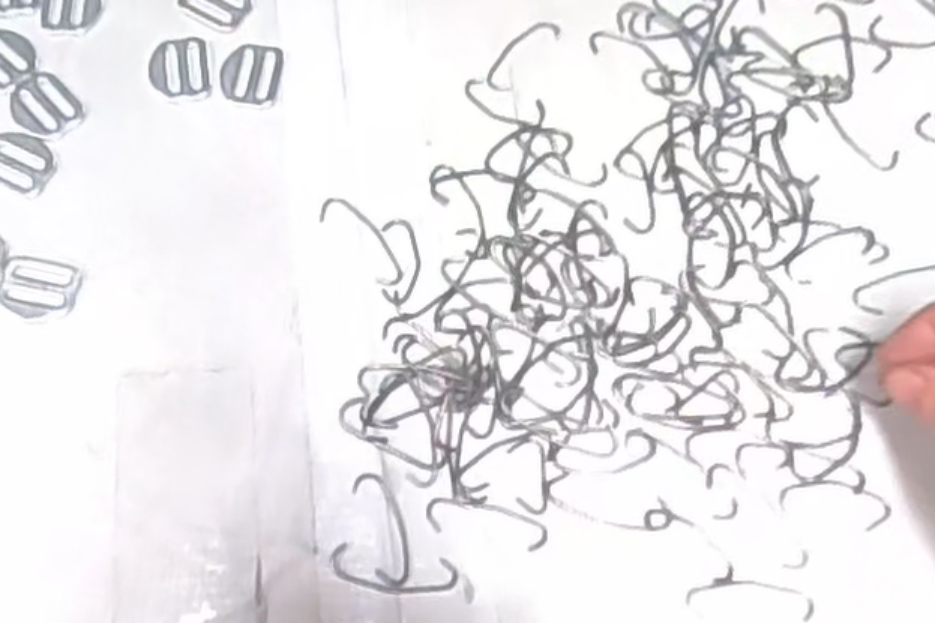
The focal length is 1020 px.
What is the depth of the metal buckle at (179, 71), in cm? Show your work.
Endpoints: (148, 67), (209, 67)
Real size: about 2.4 cm
Size in the image = 209 - 148 = 61 px
Depth = focal length * real size / size in the image = 1020 * 2.4 / 61 = 40.1 cm
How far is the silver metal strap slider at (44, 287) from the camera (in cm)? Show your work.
Endpoints: (0, 287), (81, 287)
Real size: about 3.0 cm
Size in the image = 81 - 0 = 81 px
Depth = focal length * real size / size in the image = 1020 * 3.0 / 81 = 37.8 cm
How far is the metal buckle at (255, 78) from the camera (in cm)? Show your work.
Endpoints: (219, 75), (281, 75)
Real size: about 2.4 cm
Size in the image = 281 - 219 = 62 px
Depth = focal length * real size / size in the image = 1020 * 2.4 / 62 = 39.5 cm
